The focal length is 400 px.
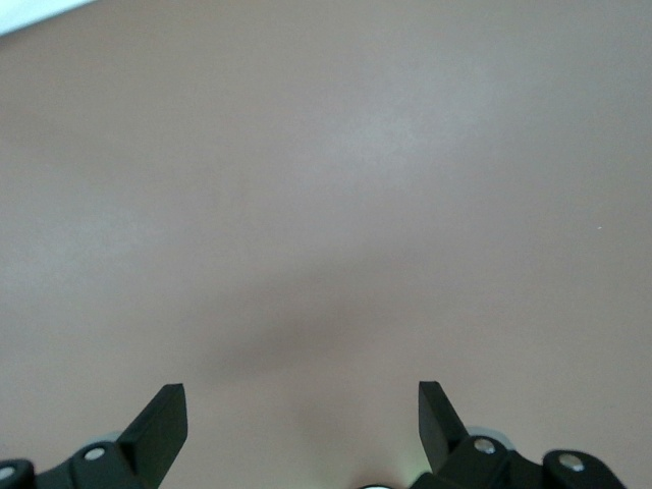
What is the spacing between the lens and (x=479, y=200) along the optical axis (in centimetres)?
62.6

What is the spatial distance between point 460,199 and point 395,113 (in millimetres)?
170

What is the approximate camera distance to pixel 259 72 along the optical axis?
2.048ft

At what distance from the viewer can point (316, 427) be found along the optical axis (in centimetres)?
70.1

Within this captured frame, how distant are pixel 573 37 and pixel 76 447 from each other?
1.105m

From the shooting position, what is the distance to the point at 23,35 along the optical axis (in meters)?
0.645

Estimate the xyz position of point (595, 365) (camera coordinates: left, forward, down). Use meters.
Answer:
(-0.442, 0.647, 0.197)

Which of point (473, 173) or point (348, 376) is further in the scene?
point (348, 376)

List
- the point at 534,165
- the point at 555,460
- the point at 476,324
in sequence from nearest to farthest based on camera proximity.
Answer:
the point at 555,460 < the point at 534,165 < the point at 476,324

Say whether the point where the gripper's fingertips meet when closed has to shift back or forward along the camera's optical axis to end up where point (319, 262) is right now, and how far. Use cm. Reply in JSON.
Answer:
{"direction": "forward", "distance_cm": 49.6}

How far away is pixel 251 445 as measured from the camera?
715 millimetres

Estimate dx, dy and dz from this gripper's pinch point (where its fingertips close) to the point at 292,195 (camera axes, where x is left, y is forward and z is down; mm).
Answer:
(48, 484, -143)

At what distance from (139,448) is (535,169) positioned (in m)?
0.651

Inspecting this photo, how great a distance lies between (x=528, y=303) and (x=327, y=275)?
33.2 cm

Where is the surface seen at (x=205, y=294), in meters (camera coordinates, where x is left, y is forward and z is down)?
(0.214, 0.683, 0.085)

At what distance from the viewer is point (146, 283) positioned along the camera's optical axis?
68.9 cm

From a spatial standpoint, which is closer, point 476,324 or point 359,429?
point 476,324

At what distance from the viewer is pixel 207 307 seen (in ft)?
2.251

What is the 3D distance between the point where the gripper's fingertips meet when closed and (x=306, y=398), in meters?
0.572

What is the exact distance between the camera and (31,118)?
0.663 metres

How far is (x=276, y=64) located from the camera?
0.621m

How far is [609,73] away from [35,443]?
1.183 meters

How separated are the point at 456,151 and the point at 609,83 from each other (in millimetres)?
243

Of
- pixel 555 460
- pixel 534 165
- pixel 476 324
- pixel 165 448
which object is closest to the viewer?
pixel 555 460

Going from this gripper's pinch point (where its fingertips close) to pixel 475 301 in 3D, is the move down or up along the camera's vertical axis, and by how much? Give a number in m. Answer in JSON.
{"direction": "down", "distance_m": 0.031}

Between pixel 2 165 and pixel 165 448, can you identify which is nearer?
pixel 165 448

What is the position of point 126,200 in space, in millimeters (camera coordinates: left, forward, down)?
(345, 670, -79)
